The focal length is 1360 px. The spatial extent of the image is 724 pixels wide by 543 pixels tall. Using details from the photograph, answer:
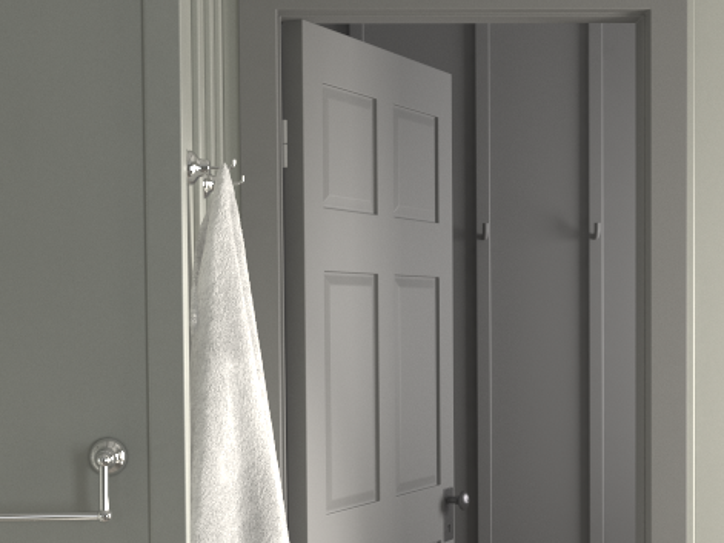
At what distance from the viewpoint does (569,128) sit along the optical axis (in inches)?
174

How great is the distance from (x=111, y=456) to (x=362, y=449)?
1398mm

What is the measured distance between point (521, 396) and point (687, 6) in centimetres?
164

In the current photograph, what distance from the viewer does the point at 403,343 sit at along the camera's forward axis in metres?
3.54

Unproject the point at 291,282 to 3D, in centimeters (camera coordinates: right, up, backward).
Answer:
(-16, -3, -312)

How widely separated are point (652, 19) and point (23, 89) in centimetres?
158

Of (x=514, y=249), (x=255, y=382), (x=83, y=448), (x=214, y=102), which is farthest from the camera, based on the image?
(x=514, y=249)

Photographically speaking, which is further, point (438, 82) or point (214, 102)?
point (438, 82)

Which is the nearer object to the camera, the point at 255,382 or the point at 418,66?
the point at 255,382

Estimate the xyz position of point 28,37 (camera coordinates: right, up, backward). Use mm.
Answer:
(-495, 345, -2046)

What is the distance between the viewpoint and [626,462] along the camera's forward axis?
439 cm

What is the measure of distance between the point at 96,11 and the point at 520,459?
2.69 m

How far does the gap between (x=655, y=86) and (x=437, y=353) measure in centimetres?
102

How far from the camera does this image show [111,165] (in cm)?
204

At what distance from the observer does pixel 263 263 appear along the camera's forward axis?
9.99 ft

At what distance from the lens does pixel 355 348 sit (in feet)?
10.9

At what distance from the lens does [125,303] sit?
2.04m

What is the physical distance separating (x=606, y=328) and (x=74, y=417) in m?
2.67

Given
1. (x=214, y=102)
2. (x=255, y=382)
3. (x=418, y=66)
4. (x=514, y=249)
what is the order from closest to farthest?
(x=255, y=382) < (x=214, y=102) < (x=418, y=66) < (x=514, y=249)

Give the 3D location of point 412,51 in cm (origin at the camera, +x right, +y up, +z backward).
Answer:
(16, 70, -441)

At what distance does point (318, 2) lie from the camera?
3.07m

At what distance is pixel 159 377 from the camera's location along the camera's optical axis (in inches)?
79.8

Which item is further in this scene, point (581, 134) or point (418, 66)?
point (581, 134)
